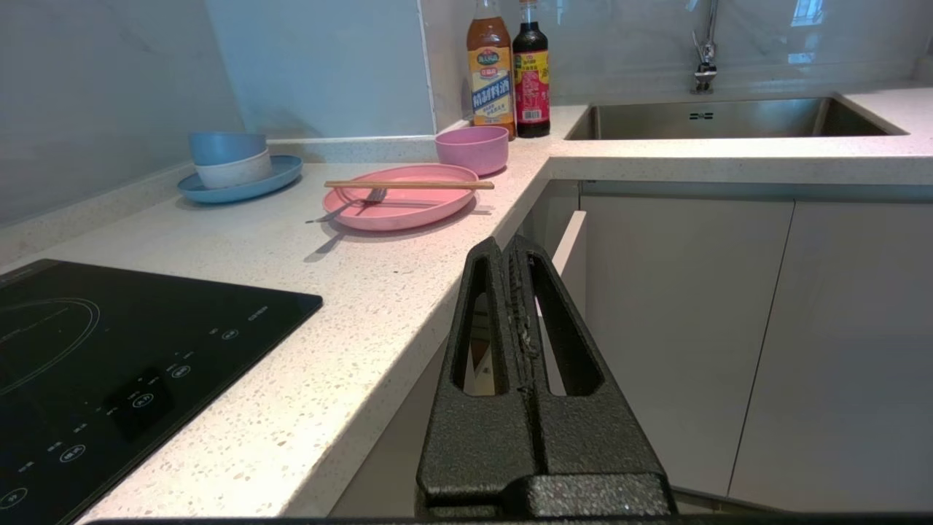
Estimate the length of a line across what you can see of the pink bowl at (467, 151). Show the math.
True span ≈ 10.6 cm
Endpoints: (437, 151), (507, 151)
Apparent span = 507 − 437 = 70 px
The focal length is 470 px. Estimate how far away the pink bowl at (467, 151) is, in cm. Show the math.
Distance from the camera = focal length × true span / apparent span = 470 × 10.6 / 70 = 71.2 cm
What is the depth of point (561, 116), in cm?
107.7
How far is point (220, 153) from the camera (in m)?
0.693
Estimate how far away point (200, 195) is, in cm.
68.9
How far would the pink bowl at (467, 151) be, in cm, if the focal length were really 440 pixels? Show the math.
Distance from the camera = focal length × true span / apparent span = 440 × 10.6 / 70 = 66.6 cm
